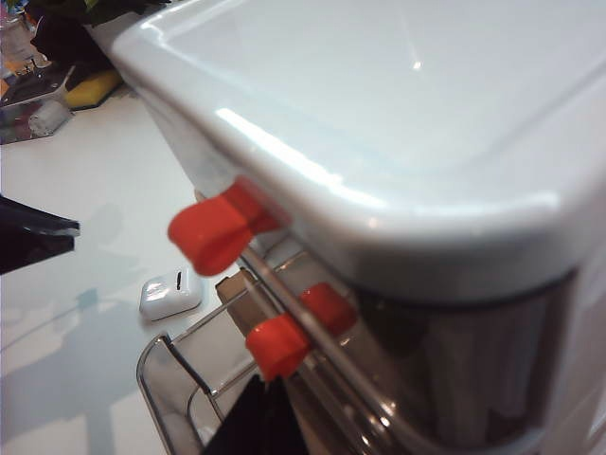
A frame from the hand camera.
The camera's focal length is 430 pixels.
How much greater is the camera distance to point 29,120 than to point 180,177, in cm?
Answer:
From the camera, point 29,120 is more distant than point 180,177 by 23.2 cm.
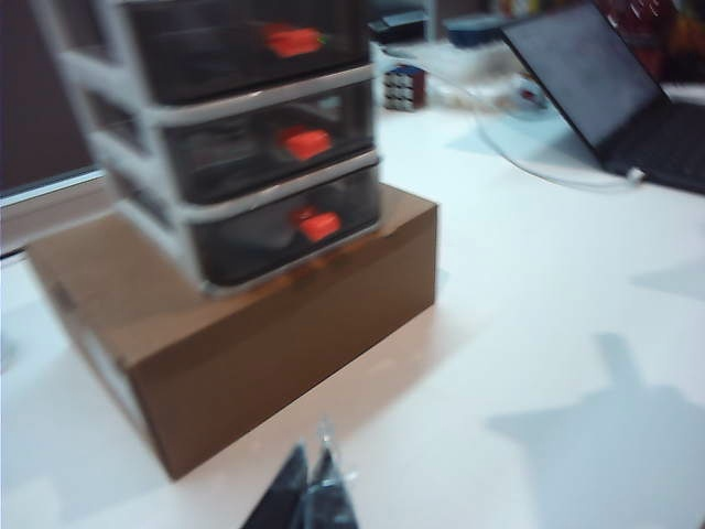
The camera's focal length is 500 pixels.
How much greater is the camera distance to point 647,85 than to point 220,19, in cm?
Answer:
From the camera, point 647,85 is more distant than point 220,19 by 50.0 cm.
